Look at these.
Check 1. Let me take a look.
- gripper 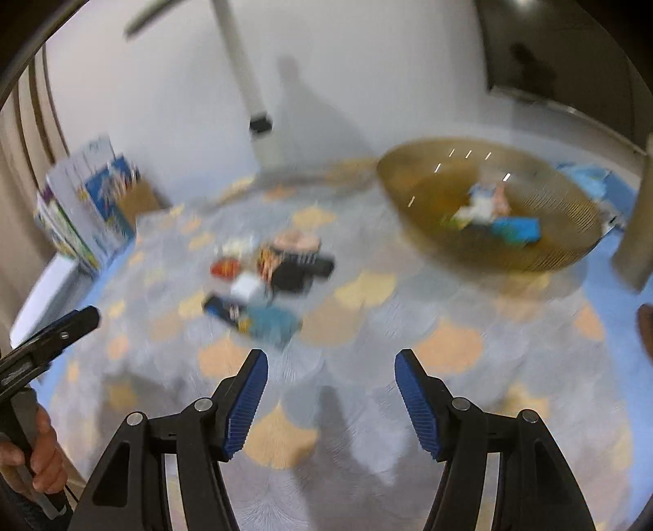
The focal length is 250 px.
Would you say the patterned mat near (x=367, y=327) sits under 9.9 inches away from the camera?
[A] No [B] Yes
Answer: [B] Yes
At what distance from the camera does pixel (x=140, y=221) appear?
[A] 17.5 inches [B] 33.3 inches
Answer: [A] 17.5 inches
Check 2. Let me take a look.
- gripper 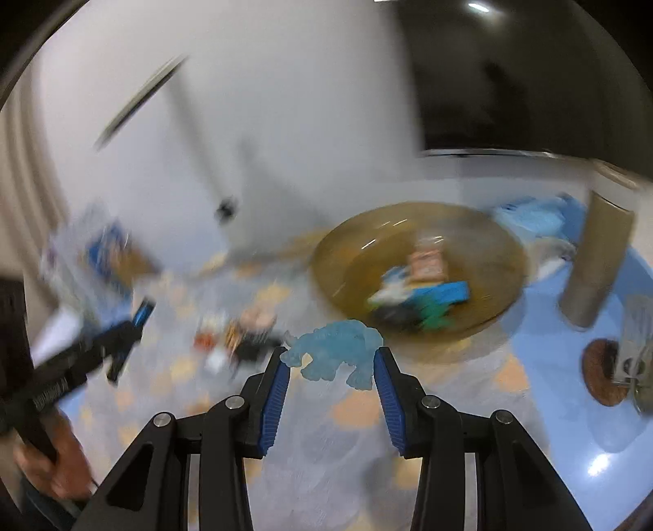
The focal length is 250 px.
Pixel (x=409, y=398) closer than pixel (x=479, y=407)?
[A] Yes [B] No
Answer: [A] Yes
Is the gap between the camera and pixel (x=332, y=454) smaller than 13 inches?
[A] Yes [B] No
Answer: [A] Yes
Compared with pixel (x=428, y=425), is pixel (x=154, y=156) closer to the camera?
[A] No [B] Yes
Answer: [A] No
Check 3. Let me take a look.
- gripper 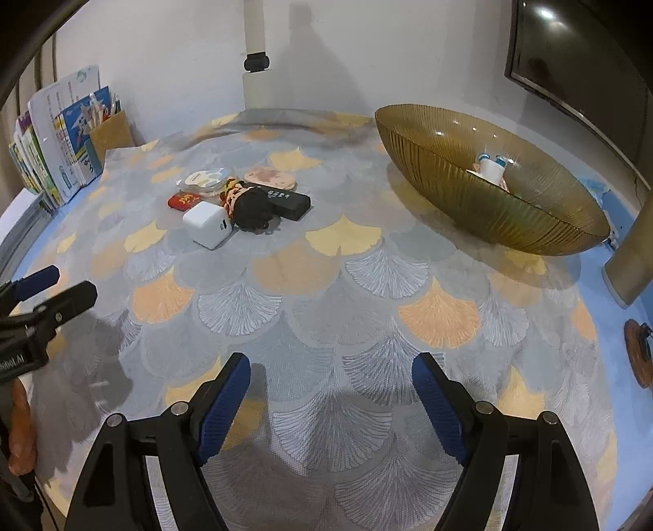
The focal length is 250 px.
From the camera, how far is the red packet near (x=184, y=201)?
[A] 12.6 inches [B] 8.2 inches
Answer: [B] 8.2 inches
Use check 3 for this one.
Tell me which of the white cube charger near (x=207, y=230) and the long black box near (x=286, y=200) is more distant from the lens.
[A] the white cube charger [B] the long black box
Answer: [B] the long black box
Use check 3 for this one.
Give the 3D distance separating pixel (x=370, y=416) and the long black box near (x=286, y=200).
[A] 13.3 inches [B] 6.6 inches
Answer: [B] 6.6 inches
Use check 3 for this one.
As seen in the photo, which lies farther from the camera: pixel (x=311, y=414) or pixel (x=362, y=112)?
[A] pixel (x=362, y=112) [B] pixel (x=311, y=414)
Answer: [A] pixel (x=362, y=112)
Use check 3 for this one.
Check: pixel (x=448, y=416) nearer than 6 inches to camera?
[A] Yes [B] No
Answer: [A] Yes
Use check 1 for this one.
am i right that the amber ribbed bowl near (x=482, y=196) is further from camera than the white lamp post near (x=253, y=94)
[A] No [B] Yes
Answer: [A] No
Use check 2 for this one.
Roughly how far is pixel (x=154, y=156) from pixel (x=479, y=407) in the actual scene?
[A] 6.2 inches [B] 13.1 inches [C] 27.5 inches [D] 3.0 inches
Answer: [C] 27.5 inches
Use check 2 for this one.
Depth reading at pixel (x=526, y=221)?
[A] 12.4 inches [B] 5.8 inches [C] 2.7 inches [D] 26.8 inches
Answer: [A] 12.4 inches
